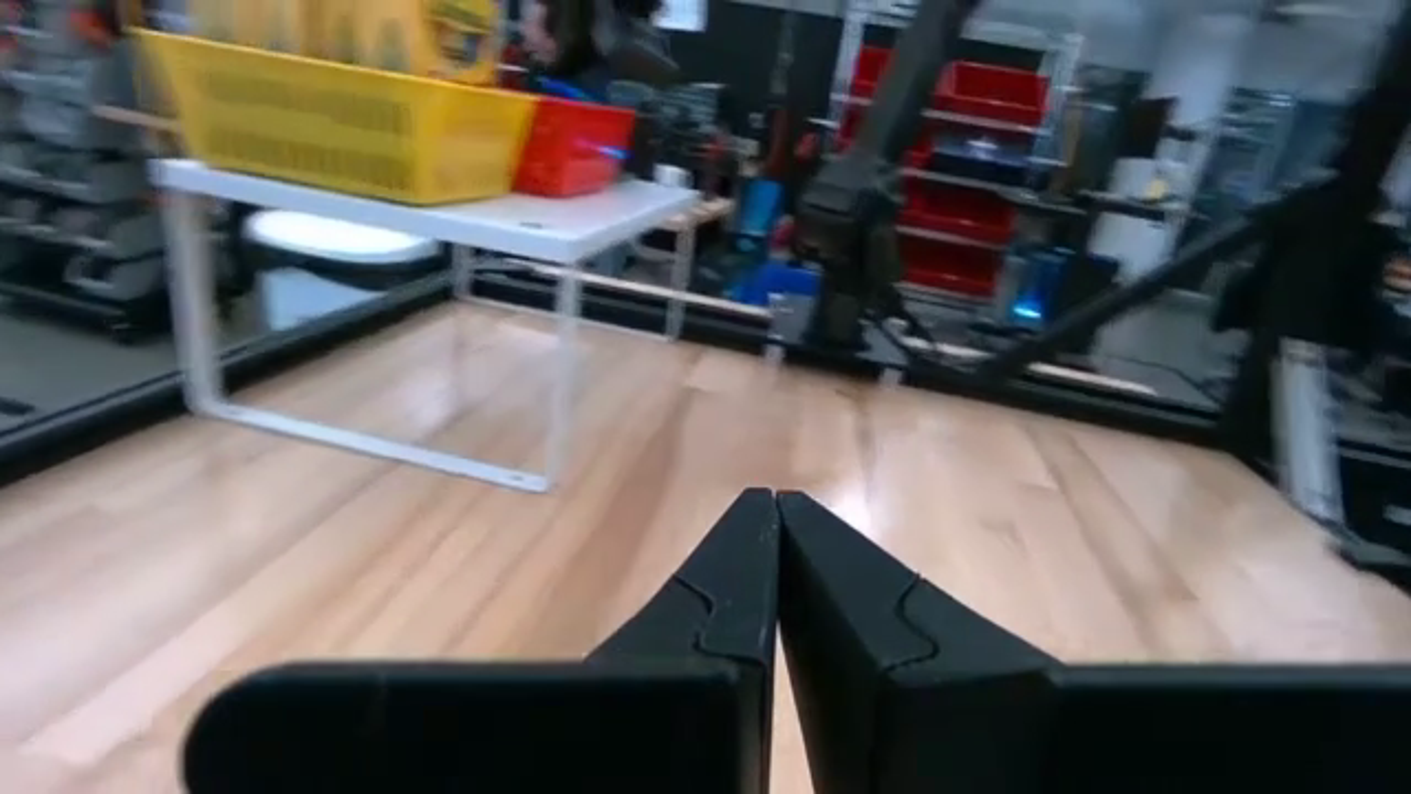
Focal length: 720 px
**Question:** check: width of the yellow basket at (356, 131) < 30 mm? (Y/N)
**Answer:** N

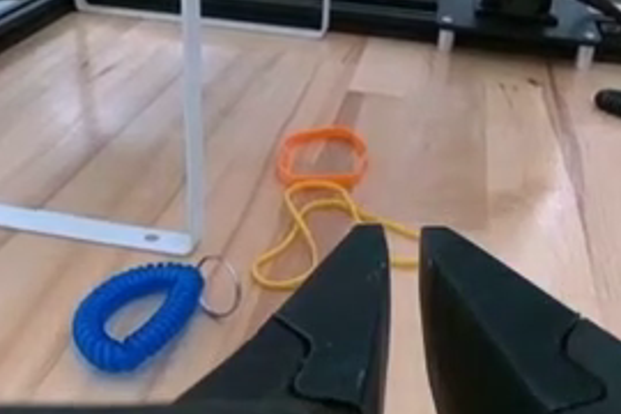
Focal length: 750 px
**Question:** check: width of the blue coil at (175, 279) < 30 mm? (Y/N)
**Answer:** N

